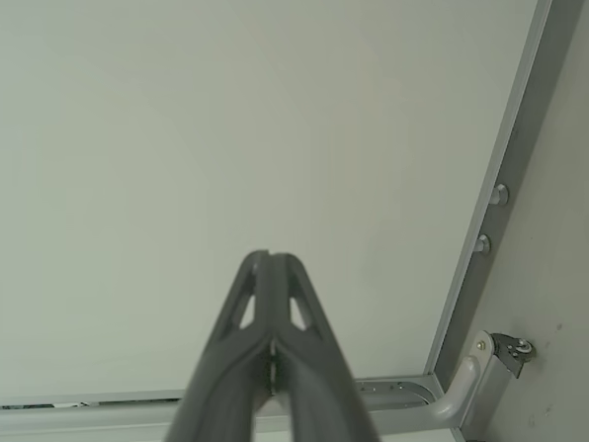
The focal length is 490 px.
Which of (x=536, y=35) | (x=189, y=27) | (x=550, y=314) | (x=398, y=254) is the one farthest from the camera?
(x=398, y=254)

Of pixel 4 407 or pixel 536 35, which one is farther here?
pixel 4 407

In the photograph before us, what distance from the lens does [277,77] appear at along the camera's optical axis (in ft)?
2.134

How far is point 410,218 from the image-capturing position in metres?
0.800

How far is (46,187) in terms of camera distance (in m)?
0.670

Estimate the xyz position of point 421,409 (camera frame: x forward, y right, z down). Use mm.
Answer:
(878, 224, 337)

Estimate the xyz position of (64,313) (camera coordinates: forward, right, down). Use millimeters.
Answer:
(784, -386, 157)

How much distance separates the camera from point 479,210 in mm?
813

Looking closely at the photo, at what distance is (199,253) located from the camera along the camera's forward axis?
30.56 inches

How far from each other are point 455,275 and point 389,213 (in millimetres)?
193

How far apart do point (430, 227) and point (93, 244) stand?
0.541 m

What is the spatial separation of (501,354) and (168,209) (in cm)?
56.3

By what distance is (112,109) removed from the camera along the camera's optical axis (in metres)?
0.634

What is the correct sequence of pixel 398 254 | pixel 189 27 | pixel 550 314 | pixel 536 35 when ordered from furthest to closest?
1. pixel 398 254
2. pixel 550 314
3. pixel 536 35
4. pixel 189 27

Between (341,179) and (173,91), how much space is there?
0.913 ft

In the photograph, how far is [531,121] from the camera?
2.578 ft

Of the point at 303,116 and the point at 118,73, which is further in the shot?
the point at 303,116

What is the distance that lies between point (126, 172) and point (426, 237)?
492mm

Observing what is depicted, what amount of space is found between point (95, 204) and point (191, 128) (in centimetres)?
18.6

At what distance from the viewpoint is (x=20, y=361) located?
2.683ft

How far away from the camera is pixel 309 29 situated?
625mm

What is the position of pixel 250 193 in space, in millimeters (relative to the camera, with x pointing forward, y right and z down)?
(733, -67, -41)

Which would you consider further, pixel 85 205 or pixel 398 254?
pixel 398 254
